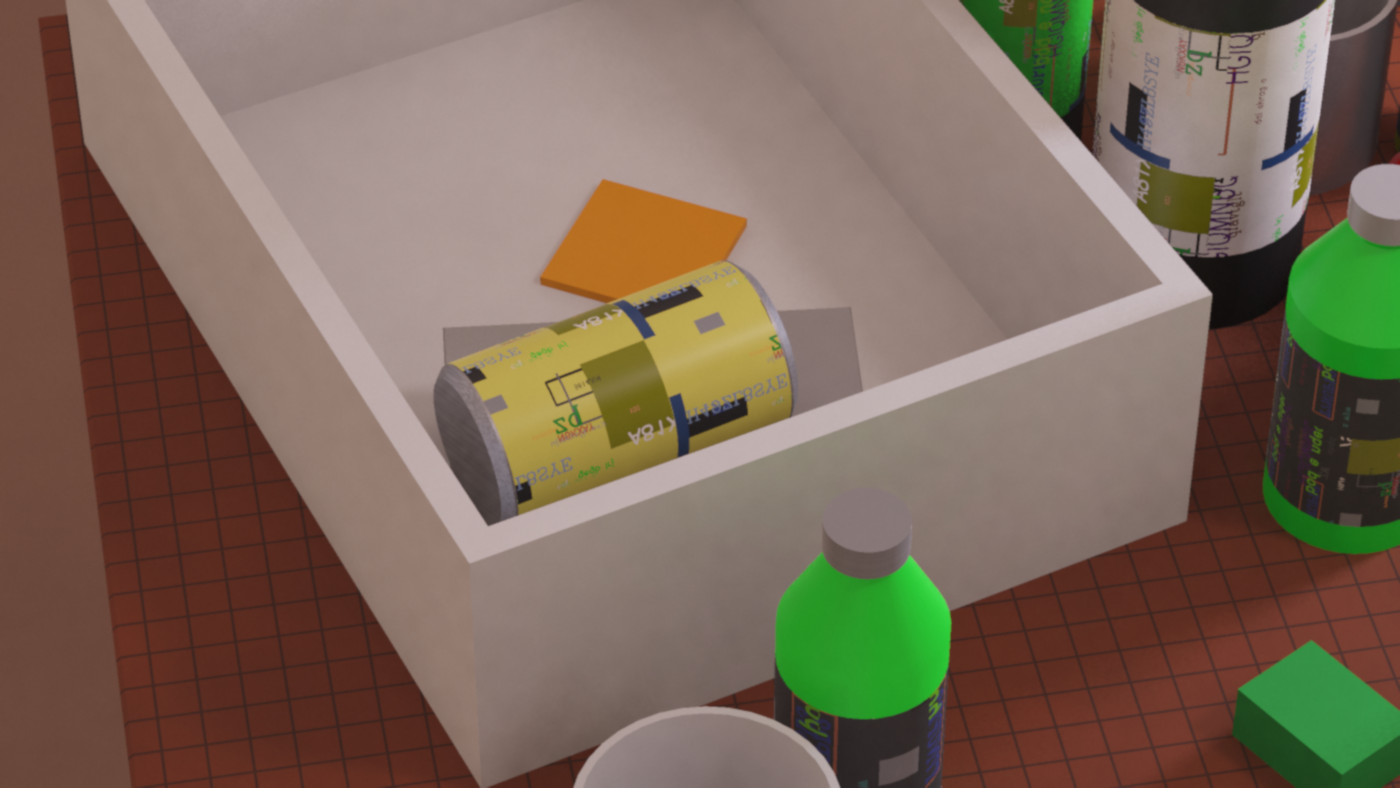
Estimate how far from the lens the can at 615,391 is. I need it in m. No need to be exact.
1.6
Estimate how far from the lens point 59,546 is. I need it in m. No need to be exact.
2.7
Estimate how far from the lens the tile at 637,243 is. I need it in m. No need to be exact.
1.8
Estimate how far from the lens the bottle at 866,649 is. I need it in m. No need to be exact.
1.5
